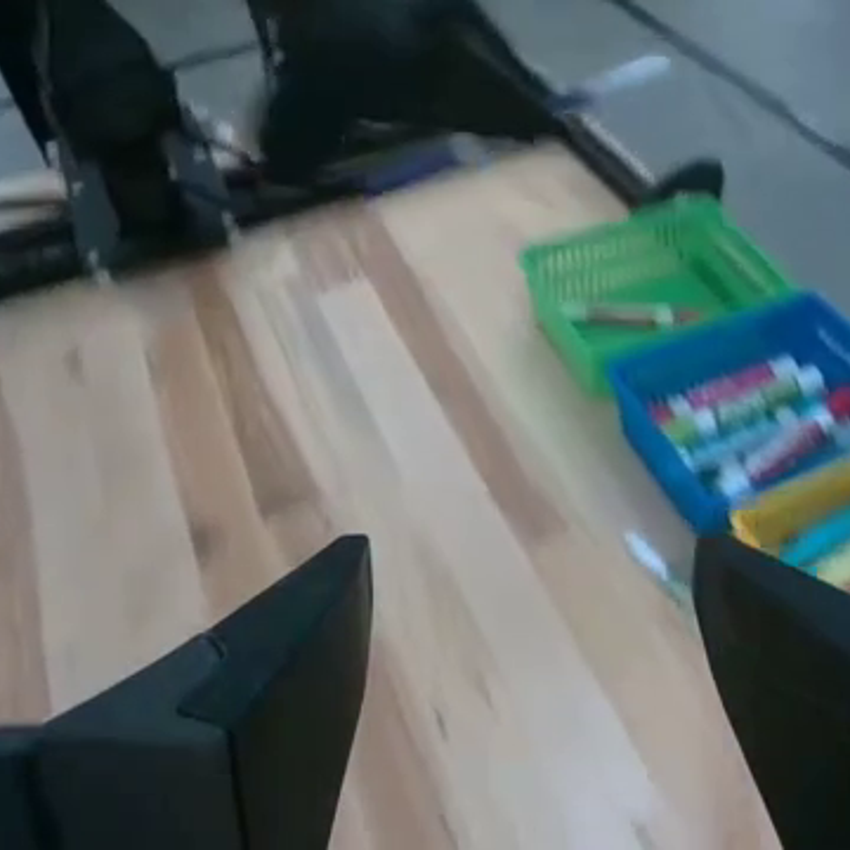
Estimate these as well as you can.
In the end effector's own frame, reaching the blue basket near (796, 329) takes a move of 0.20 m to the right, 0.06 m down and 0.39 m forward.
